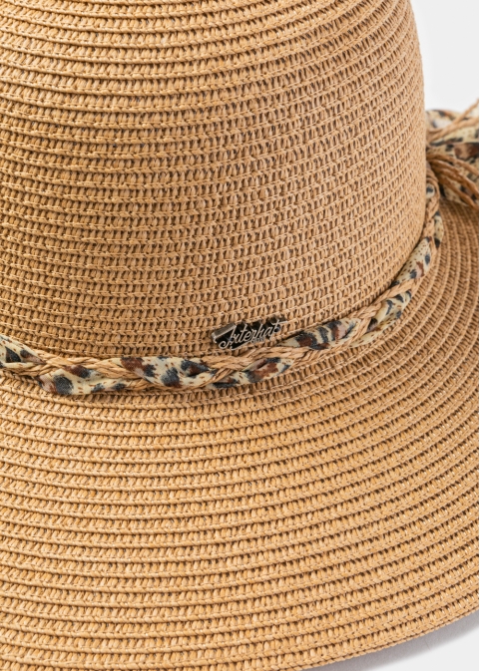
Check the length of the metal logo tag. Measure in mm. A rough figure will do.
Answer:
25 millimetres.
